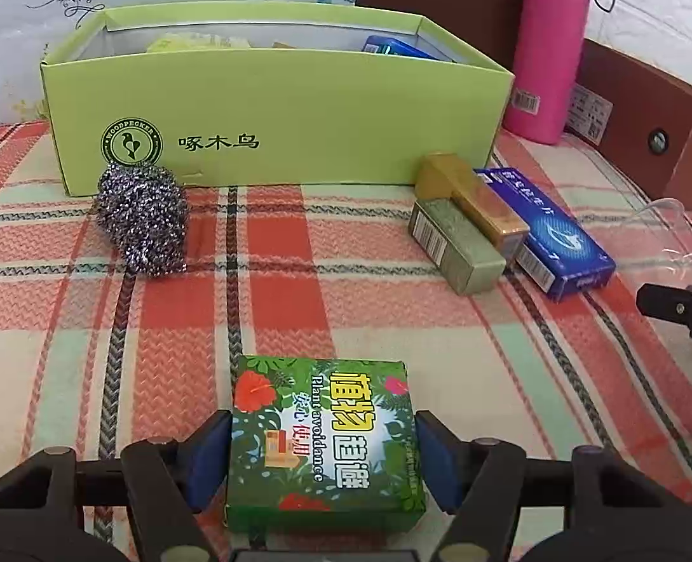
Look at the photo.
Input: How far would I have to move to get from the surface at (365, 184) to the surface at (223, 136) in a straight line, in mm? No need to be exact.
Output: 98 mm
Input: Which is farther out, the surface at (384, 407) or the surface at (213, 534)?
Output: The surface at (384, 407)
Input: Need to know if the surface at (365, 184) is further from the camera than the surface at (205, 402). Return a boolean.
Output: True
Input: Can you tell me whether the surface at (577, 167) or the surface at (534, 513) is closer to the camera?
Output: The surface at (534, 513)
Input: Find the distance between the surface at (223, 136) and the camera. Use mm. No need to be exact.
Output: 257 mm
